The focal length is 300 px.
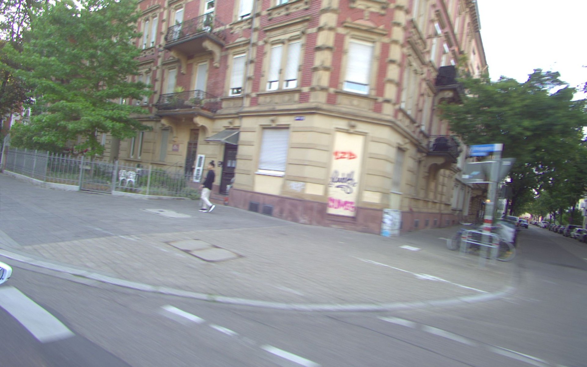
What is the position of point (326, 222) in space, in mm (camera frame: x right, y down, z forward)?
(1208, 1133, 11597)

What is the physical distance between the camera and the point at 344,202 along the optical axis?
39.5 feet

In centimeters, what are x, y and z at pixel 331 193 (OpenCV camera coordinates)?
(147, 8, 1196)

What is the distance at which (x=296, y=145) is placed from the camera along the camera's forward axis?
1199 centimetres

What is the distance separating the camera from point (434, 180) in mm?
19389

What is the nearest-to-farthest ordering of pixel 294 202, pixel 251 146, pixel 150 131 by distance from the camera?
pixel 294 202
pixel 251 146
pixel 150 131

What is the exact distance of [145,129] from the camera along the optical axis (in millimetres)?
18156

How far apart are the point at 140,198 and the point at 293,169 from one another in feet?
21.3

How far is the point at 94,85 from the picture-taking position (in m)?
15.2

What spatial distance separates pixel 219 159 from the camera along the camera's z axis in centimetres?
1508

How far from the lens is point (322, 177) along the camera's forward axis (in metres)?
11.7

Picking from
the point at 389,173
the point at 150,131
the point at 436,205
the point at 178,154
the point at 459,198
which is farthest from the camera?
the point at 459,198

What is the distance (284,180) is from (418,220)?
29.0 feet

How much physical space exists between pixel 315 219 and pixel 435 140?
33.4 feet

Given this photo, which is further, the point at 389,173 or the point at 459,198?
the point at 459,198

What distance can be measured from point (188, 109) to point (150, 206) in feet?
18.7

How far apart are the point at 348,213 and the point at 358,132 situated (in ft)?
10.1

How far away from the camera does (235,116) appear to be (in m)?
14.2

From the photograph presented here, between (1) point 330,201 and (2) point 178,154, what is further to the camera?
(2) point 178,154

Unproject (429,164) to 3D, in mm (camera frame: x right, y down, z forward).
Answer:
(7776, -1509, 17394)

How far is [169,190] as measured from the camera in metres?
14.6

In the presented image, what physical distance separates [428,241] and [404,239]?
1685 millimetres

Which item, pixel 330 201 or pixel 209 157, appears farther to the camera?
pixel 209 157
